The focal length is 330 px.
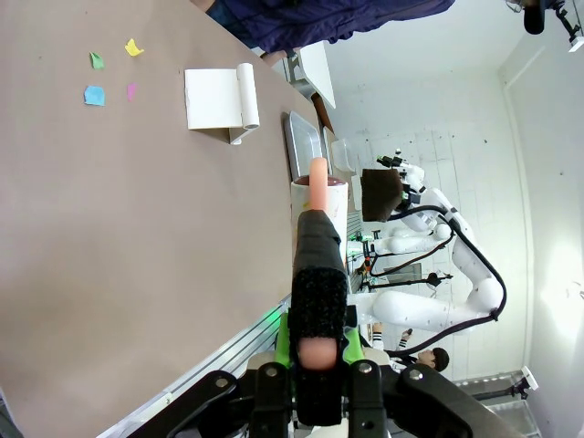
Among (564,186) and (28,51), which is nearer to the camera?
(28,51)

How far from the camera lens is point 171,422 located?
7.6 centimetres

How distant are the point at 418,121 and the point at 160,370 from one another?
147.25 inches

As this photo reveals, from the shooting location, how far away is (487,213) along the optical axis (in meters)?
3.25

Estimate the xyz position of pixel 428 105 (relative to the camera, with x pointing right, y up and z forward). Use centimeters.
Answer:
(162.6, 137.3, 336.0)

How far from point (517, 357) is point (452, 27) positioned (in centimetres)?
381.5

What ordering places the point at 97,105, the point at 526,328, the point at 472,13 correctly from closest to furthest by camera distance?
the point at 97,105
the point at 472,13
the point at 526,328

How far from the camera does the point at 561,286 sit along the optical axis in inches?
91.89

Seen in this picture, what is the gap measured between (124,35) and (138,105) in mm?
106

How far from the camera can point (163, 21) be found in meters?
0.43

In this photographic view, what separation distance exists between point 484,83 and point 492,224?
1630 millimetres

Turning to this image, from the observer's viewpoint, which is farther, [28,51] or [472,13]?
[472,13]

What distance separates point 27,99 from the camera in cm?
24.3

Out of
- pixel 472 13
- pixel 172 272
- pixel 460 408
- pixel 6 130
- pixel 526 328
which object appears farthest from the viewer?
pixel 526 328

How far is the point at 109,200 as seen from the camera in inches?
13.47

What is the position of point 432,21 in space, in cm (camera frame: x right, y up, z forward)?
(126.1, 176.1, 227.4)

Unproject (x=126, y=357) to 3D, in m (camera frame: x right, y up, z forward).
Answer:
(-0.186, -0.153, 0.336)

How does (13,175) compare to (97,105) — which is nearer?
(13,175)

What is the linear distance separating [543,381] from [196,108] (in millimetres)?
4097

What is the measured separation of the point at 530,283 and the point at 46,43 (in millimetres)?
4261

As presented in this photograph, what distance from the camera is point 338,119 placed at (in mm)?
3764

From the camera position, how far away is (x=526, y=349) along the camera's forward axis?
311.4cm

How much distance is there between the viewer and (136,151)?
388mm
